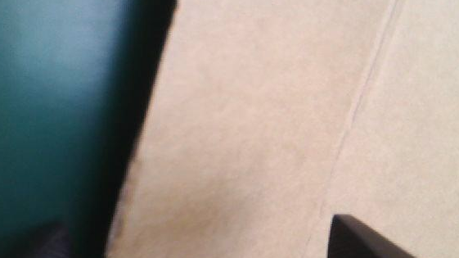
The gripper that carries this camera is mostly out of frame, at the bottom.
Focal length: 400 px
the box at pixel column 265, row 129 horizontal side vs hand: right
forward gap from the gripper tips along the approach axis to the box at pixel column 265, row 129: 0.030 meters
